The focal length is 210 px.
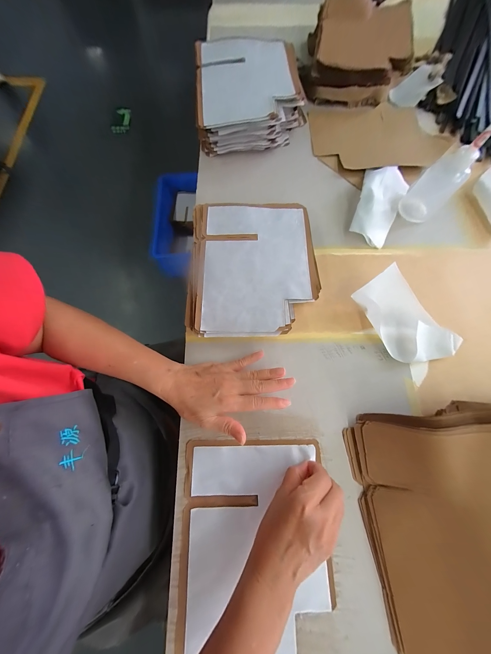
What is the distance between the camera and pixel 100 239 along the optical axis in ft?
5.411

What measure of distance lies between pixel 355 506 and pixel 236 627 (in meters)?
0.189

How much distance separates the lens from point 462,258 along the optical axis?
1.294 feet

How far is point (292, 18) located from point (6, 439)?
3.477 feet

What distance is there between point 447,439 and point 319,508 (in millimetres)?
174

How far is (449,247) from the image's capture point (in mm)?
399

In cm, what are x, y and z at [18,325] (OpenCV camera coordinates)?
(-24.0, -0.2, 22.6)

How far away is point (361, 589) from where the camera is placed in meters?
0.270

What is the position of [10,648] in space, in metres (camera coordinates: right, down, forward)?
(-0.145, 0.199, 0.133)

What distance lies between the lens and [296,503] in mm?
235

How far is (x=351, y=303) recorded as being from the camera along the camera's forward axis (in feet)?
1.257

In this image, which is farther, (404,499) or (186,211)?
(186,211)

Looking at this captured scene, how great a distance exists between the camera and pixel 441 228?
0.422 m

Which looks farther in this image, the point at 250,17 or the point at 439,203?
the point at 250,17

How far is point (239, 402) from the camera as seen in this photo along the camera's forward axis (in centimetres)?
29.2

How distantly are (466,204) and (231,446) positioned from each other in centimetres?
65.7

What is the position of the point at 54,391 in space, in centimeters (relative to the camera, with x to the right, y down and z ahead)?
(-18.6, 6.3, 20.8)

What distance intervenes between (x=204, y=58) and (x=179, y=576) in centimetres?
89.7

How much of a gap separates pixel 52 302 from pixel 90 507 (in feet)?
0.826

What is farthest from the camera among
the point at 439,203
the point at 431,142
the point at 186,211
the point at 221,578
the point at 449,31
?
the point at 186,211

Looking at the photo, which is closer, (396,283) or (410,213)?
(396,283)

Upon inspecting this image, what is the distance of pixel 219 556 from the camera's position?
0.912 ft

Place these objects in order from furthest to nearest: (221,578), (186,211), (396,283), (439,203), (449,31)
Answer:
(186,211)
(449,31)
(439,203)
(396,283)
(221,578)
